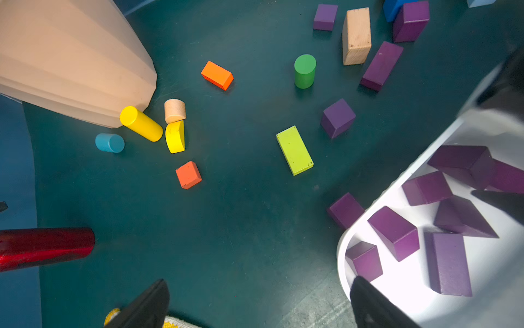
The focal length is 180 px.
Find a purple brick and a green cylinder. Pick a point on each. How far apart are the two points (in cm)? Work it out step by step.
Purple brick: pixel (397, 233), depth ≈ 20.4 cm
Green cylinder: pixel (304, 63), depth ≈ 25.5 cm
Gap in the image plane ≈ 22.5 cm
Depth gap = 25.5 - 20.4 = 5.1 cm
Total distance = sqrt(gap in the image plane^2 + depth gap^2) = sqrt(22.5^2 + 5.1^2) = 23.1 cm
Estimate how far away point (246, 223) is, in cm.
26.3
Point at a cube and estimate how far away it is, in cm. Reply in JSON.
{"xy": [466, 163], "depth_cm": 19.6}
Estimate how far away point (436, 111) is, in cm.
24.2
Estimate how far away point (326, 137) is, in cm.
26.2
